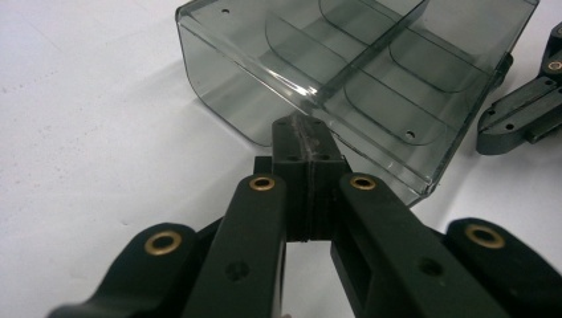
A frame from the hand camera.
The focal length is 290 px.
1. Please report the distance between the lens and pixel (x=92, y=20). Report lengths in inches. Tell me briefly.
Pixel (x=92, y=20) appears at a camera distance of 7.1 inches.
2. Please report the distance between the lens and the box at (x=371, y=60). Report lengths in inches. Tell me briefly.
The box at (x=371, y=60) appears at a camera distance of 7.7 inches.
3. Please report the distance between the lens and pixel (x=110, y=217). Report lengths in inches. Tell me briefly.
Pixel (x=110, y=217) appears at a camera distance of 4.7 inches.
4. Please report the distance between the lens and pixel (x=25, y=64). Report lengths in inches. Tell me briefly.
Pixel (x=25, y=64) appears at a camera distance of 6.1 inches.
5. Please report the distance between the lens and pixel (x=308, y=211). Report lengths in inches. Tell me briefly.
Pixel (x=308, y=211) appears at a camera distance of 3.3 inches.
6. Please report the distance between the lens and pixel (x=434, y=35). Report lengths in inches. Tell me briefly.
Pixel (x=434, y=35) appears at a camera distance of 9.1 inches.
